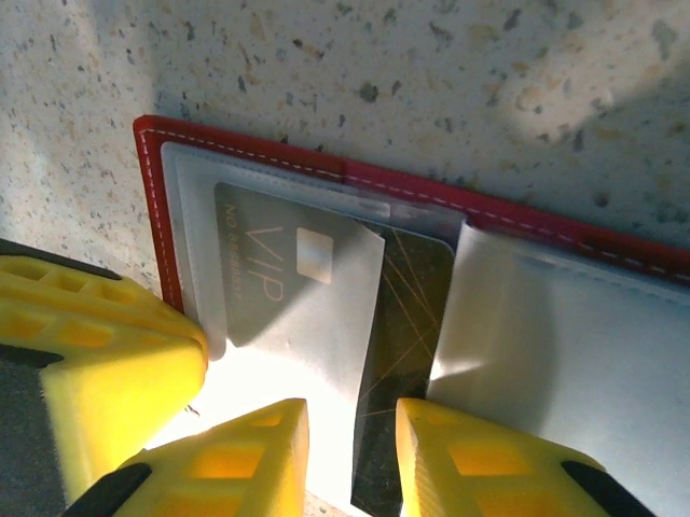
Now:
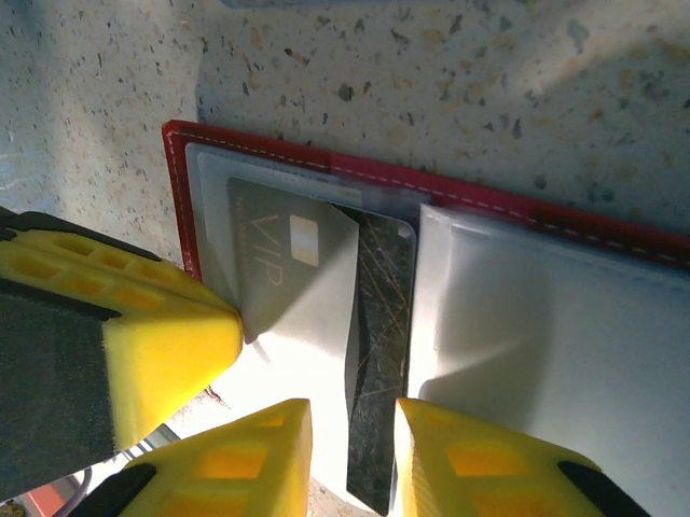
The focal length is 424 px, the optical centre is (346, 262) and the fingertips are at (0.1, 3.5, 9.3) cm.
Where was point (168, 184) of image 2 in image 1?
[141, 188]
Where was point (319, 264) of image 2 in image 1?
[332, 281]
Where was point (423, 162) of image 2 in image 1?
[461, 173]
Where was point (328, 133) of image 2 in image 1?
[344, 137]
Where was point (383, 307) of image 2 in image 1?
[408, 327]
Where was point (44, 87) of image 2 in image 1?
out of view
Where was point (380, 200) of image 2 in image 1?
[411, 217]
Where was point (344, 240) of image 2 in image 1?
[365, 257]
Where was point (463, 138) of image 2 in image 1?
[511, 149]
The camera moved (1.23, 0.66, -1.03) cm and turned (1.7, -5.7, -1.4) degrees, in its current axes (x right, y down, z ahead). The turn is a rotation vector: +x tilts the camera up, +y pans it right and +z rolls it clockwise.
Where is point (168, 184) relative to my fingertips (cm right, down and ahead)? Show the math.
Match in image 1: (141, 188)
Lens distortion: small
Without the rotation = (141, 188) rotated by (-1.7, 5.7, 1.4) degrees = (193, 199)
Disparity in x = 193 - 168 = 25 px
Pixels from centre = 193 - 346 = -153 px
Depth = (focal length * move right - pixels from centre * move ahead) / disparity = (424 * 1.23 - (-153) * (-1.03)) / 25 = (521.52 - 157.59) / 25 = 363.93 / 25 = 14.6 cm
Right of the camera = (x - centre x) * depth / focal length = (168 - 346) * 14.6 / 424 = -6.1 cm
Down from the camera = (y - centre y) * depth / focal length = (184 - 262) * 14.6 / 424 = -2.7 cm
From the fingertips = (right, down, depth) - fingertips = (-6.1, -2.7, 14.6) - (0.1, 3.5, 9.3) = (-6.2, -6.2, 5.3) cm
If I closed now, would that point be between the fingertips? no
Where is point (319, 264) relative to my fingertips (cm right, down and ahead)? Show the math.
Match in image 1: (332, 281)
Lens distortion: small
Without the rotation = (332, 281) rotated by (-1.7, 5.7, 1.4) degrees = (374, 294)
Disparity in x = 374 - 319 = 55 px
Pixels from centre = 374 - 346 = 28 px
Depth = (focal length * move right - pixels from centre * move ahead) / disparity = (424 * 1.23 - 28 * (-1.03)) / 55 = (521.52 - (-28.84)) / 55 = 550.36 / 55 = 10.0 cm
Right of the camera = (x - centre x) * depth / focal length = (319 - 346) * 10.0 / 424 = -0.6 cm
Down from the camera = (y - centre y) * depth / focal length = (264 - 262) * 10.0 / 424 = 0.0 cm
From the fingertips = (right, down, depth) - fingertips = (-0.6, 0.0, 10.0) - (0.1, 3.5, 9.3) = (-0.7, -3.5, 0.7) cm
If I closed now, would that point be between the fingertips? no
